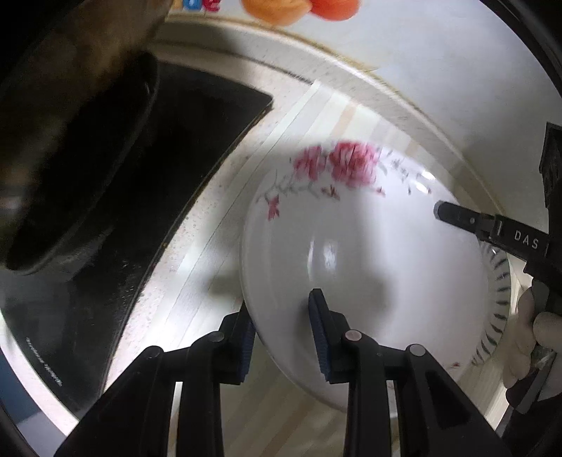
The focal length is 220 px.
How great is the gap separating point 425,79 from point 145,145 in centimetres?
33.0

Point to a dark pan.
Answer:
[67, 148]

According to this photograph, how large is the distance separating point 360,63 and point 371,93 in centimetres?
4.5

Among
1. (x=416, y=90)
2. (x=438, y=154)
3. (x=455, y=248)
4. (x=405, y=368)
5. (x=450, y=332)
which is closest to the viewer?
(x=405, y=368)

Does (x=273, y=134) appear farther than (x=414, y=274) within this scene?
Yes

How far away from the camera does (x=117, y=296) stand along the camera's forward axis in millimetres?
152

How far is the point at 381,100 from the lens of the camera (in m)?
0.224

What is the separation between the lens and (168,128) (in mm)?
187

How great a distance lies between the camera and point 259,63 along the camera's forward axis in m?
0.238

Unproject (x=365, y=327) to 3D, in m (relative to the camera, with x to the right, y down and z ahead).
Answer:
(0.066, 0.071, 0.153)

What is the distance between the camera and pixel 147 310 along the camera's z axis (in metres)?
0.160

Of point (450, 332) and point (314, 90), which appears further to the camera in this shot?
point (314, 90)

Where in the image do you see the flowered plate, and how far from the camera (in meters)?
(365, 267), 0.163 meters

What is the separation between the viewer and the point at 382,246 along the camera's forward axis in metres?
0.168

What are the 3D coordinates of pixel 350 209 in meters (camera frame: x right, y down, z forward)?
(0.053, -0.023, 0.164)

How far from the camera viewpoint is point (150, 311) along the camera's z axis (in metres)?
0.160

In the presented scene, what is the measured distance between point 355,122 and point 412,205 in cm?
14.9

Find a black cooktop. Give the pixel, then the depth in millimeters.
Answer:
(169, 183), 181 millimeters

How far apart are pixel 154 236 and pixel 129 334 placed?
0.320ft

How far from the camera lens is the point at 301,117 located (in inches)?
9.08
